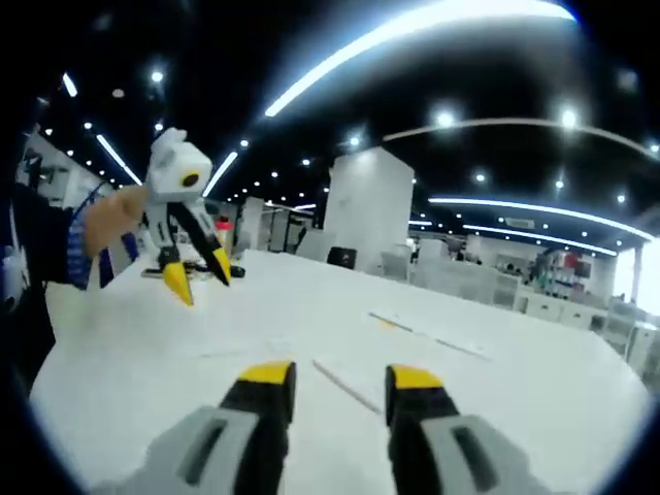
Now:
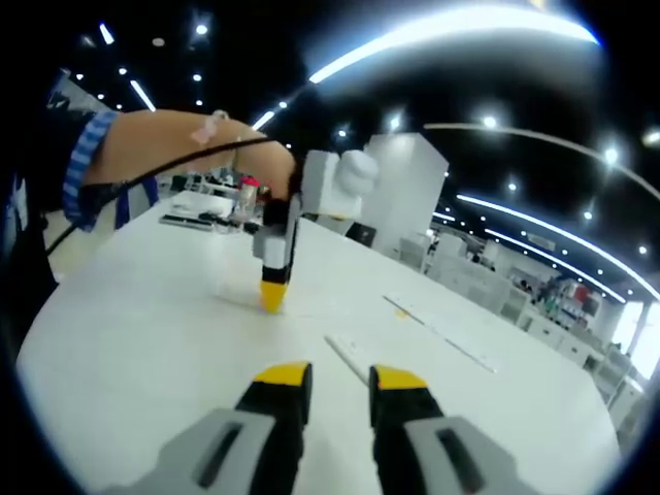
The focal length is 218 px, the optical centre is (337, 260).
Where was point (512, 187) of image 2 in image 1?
[480, 178]
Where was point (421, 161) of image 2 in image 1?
[387, 174]
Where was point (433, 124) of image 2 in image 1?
[392, 135]
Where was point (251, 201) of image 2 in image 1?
[227, 244]
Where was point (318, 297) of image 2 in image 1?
[301, 325]
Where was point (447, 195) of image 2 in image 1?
[418, 201]
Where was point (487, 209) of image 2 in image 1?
[461, 206]
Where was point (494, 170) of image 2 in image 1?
[460, 166]
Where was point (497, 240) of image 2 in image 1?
[477, 233]
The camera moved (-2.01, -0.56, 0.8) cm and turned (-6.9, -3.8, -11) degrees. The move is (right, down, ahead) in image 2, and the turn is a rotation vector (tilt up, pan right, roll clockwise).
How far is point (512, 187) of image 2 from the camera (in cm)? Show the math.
In image 1: (480, 178)
Lens distortion: too large to triangulate
Depth by eye ≈ 290.1 cm
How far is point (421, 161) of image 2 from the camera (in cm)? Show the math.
In image 1: (387, 174)
Lens distortion: too large to triangulate
Depth by eye ≈ 286.5 cm
